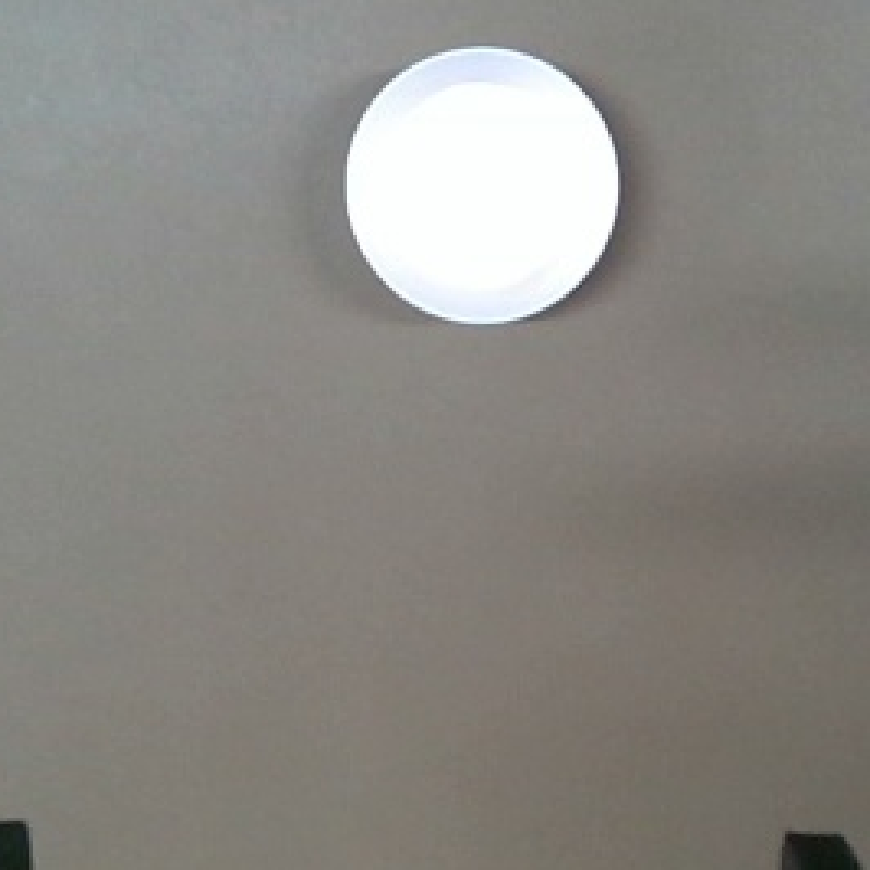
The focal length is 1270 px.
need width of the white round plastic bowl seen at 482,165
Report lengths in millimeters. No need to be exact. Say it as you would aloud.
one hundred twenty millimetres
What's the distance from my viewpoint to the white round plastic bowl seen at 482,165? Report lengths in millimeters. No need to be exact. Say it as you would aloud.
five hundred eighty-six millimetres
